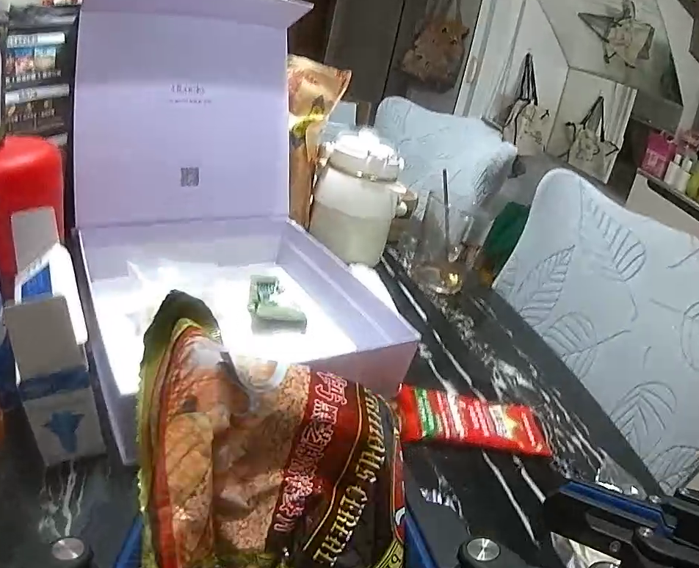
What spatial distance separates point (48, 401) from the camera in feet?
0.628

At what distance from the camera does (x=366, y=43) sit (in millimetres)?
3293

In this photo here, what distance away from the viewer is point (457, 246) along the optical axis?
528 mm

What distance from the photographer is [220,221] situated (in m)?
0.439

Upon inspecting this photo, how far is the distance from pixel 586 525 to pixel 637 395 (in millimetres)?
405

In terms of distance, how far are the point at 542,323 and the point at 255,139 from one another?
1.456ft

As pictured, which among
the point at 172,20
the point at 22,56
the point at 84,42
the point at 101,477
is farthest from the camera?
the point at 172,20

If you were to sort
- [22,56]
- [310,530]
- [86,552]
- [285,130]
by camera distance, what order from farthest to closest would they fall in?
[285,130] → [22,56] → [310,530] → [86,552]

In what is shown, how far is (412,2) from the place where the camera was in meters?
2.806

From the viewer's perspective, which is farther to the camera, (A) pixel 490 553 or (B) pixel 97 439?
(B) pixel 97 439

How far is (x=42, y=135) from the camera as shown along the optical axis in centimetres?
31.8

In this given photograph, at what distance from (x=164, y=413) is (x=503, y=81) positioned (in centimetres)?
232.6

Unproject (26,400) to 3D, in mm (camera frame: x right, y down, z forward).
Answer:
(-165, 56, 183)

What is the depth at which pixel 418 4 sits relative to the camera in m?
2.754

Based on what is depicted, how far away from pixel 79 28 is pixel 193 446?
42.8 centimetres

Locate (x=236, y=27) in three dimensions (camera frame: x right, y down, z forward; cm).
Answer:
(-10.6, -27.8, 41.6)

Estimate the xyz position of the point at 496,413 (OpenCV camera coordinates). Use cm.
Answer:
(13.0, 10.7, 36.4)

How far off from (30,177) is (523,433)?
1.393 ft

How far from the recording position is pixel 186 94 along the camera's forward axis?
39.5cm

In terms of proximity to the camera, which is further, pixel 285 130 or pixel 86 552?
pixel 285 130

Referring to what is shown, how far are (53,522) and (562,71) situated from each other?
2.699m

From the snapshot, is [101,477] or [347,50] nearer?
[101,477]

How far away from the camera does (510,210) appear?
2.194 metres
